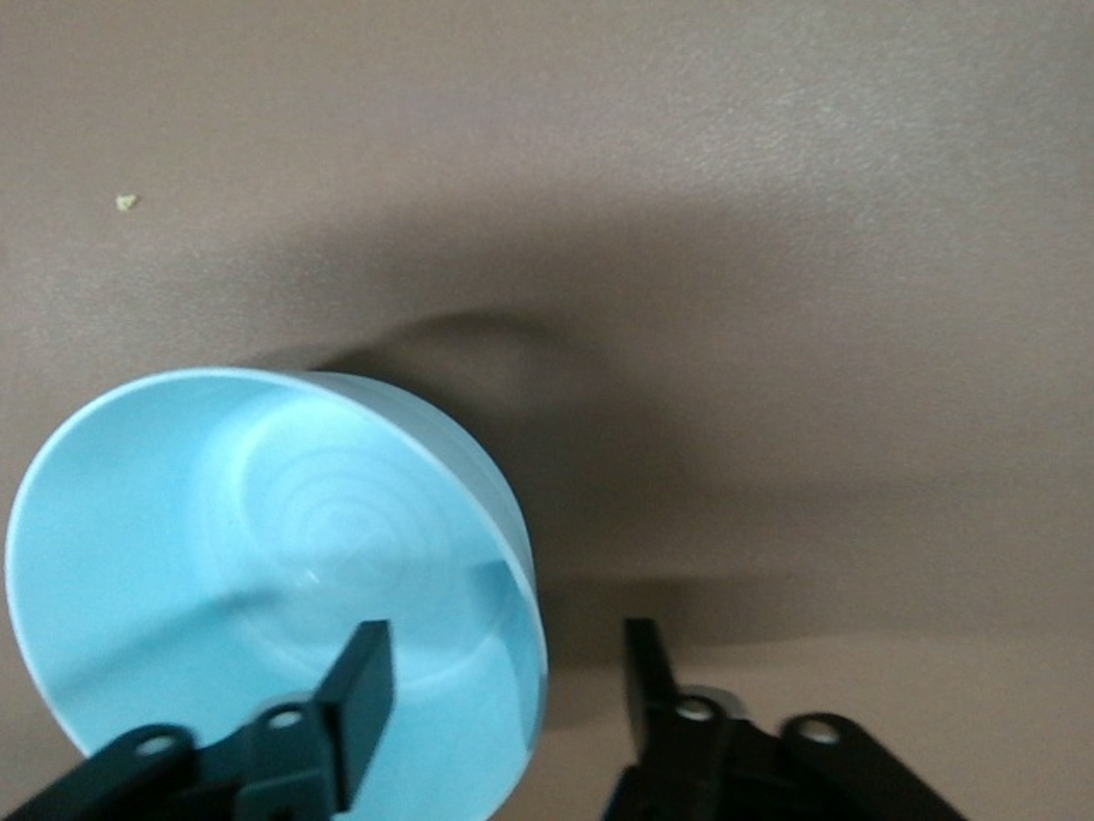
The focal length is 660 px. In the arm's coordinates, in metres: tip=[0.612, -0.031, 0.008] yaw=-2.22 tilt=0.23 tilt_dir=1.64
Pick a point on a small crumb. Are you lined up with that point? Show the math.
Small crumb: pixel (127, 204)
Where the gripper would land: (507, 654)
Gap right in the picture ≈ -0.095 m
Gap up in the picture ≈ 0.109 m
Picture right, in the arm's axes = (cos(yaw), sin(yaw)) = (cos(-2.22), sin(-2.22)) = (-0.605, -0.797)
Picture up, in the arm's axes = (-sin(yaw), cos(yaw)) = (0.797, -0.605)
Move = gap right × picture right + gap up × picture up = -0.095 × (-0.605, -0.797) + 0.109 × (0.797, -0.605) = (0.144, 0.010) m
Goal = tip + move = (0.612, -0.031) + (0.144, 0.010) = (0.756, -0.021) m
Length of the move = √(0.144² + 0.010²) = 0.144 m
Lined up (within 0.02 m)? 0.144 ≥ 0.02, so no
